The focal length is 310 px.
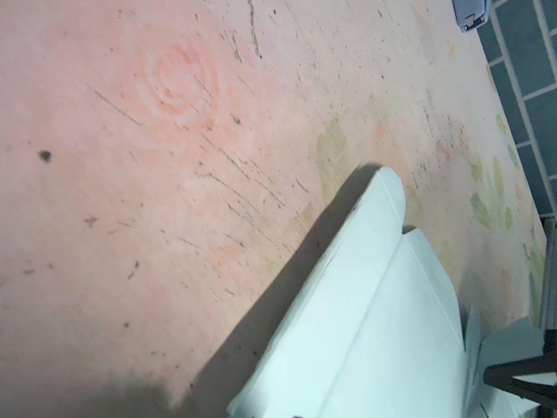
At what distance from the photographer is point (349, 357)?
0.150 metres

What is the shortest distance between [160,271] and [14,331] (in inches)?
1.65

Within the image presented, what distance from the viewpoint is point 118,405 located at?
0.082 metres

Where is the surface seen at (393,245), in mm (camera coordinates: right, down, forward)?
(68, 23, 198)

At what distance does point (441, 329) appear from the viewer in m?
0.224

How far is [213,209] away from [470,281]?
0.848 feet

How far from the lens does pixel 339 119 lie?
19.5 cm

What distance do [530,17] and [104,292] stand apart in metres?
0.597

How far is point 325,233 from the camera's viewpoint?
0.164 metres

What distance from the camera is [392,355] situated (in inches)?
6.88

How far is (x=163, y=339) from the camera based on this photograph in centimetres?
9.6

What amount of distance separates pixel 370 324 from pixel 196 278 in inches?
4.07

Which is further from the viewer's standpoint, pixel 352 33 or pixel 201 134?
pixel 352 33

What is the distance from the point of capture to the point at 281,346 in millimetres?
121

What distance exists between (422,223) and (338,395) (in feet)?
0.474

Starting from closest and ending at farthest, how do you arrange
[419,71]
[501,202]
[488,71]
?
[419,71] → [501,202] → [488,71]

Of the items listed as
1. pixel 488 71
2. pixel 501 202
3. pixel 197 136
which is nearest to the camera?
pixel 197 136

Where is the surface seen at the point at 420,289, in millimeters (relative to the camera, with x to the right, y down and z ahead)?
(93, 51, 213)

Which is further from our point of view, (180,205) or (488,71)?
(488,71)

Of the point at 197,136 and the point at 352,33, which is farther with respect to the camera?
the point at 352,33

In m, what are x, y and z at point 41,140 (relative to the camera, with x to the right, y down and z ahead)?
(-0.069, -0.018, 0.086)

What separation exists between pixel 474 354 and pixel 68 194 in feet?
0.978

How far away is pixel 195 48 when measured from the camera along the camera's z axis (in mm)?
133
